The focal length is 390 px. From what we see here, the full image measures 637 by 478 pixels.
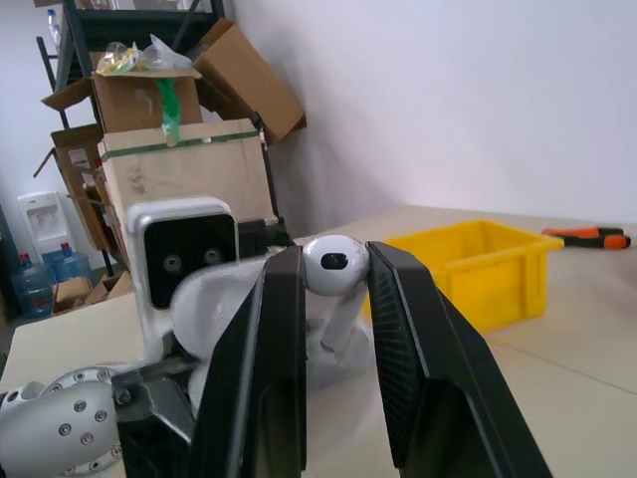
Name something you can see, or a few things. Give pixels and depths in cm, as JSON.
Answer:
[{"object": "earbuds", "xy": [331, 267], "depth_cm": 9.6}]

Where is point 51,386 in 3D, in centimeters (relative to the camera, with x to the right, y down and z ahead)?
(-14.9, 8.3, 22.1)

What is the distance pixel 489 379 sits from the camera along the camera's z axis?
6.1cm

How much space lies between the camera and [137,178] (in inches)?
34.69

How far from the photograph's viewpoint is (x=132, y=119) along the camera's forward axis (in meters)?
0.878

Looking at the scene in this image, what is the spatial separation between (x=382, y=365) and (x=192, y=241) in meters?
0.123

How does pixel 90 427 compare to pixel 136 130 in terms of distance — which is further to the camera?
pixel 136 130

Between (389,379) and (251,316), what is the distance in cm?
2.7

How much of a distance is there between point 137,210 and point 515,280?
0.348 m

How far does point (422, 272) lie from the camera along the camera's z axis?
0.079m

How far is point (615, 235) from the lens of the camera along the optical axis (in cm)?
54.9

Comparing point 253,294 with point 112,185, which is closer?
point 253,294

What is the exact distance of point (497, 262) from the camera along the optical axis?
365 millimetres

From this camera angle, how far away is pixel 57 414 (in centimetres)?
20.6

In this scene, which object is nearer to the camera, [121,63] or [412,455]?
[412,455]

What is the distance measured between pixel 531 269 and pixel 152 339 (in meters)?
0.351

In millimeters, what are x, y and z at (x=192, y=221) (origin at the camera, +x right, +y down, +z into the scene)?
(-54, -8, 174)

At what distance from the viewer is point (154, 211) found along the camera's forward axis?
0.168 metres
